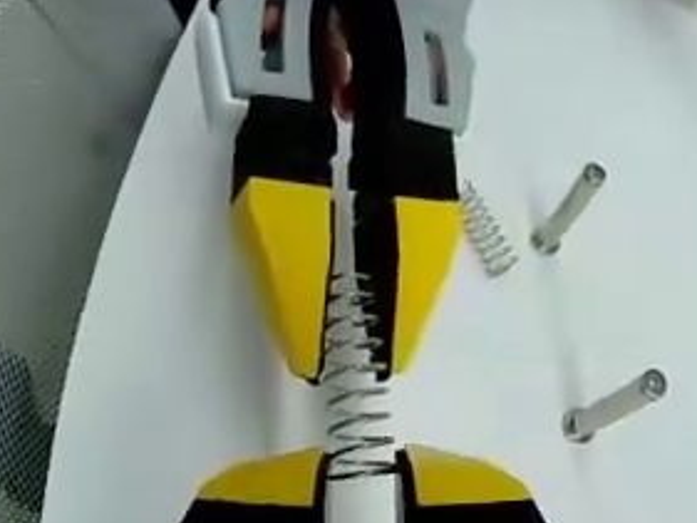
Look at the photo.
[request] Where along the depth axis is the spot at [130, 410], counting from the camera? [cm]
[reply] From the viewpoint of this photo, the spot at [130, 410] is 18.9 cm away.
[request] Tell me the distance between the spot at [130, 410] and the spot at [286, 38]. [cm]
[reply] The spot at [130, 410] and the spot at [286, 38] are 14.9 cm apart.
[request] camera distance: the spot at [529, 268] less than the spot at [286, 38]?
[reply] no
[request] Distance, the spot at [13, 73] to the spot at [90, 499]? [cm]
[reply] A straight line from the spot at [13, 73] to the spot at [90, 499] would be 19.6 cm long.
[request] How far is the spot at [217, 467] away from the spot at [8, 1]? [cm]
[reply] The real-world distance between the spot at [217, 467] and the spot at [8, 1] is approximately 23.5 cm.
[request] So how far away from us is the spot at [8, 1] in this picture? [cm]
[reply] Along the camera's viewing axis, the spot at [8, 1] is 19.4 cm out.
